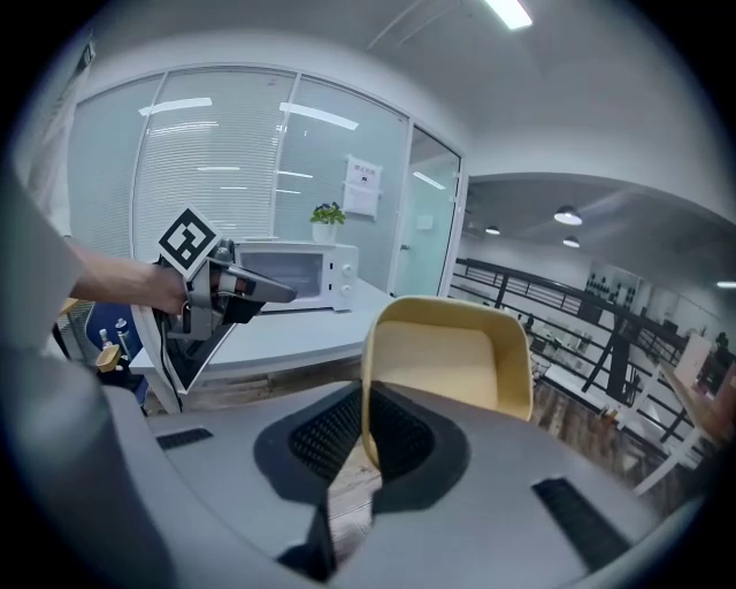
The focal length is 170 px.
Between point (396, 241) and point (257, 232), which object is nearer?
point (257, 232)

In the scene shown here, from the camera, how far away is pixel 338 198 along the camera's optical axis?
125.6 cm

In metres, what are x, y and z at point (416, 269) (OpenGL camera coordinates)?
(0.583, 0.314, -2.102)

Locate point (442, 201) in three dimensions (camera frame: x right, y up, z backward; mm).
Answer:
(896, 1158, -1910)

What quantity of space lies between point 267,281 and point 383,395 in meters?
0.197

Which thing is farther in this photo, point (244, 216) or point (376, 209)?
point (376, 209)

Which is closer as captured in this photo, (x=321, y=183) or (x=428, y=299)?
(x=428, y=299)

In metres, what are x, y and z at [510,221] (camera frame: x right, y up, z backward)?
(2.806, 1.477, -2.760)

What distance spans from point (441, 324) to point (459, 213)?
2.404 meters

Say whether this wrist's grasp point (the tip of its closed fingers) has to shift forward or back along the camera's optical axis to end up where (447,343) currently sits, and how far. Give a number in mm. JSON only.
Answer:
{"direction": "forward", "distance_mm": 46}

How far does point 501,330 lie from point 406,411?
140mm

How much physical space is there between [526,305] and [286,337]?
129.49 inches

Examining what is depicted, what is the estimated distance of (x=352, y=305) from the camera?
0.687m

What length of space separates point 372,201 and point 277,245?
45.06 inches

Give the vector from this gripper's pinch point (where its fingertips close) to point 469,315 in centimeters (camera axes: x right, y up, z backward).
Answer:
(9.8, 3.4, -3.8)

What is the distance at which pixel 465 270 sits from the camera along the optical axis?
2993 millimetres

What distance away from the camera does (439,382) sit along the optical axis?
142 mm

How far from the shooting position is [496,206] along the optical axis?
287.6cm

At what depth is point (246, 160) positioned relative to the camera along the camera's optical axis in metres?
0.845

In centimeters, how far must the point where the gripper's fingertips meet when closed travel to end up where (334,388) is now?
1.8

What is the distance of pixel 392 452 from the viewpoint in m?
0.076

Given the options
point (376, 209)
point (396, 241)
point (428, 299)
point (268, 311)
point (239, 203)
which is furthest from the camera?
point (396, 241)

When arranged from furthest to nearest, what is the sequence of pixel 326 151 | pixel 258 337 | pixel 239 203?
pixel 326 151 > pixel 239 203 > pixel 258 337

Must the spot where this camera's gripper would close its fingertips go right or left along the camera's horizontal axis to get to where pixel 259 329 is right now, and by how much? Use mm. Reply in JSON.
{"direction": "left", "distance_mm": 333}

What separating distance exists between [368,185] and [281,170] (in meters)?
0.705

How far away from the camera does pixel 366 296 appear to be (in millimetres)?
896

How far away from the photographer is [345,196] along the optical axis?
4.180 ft
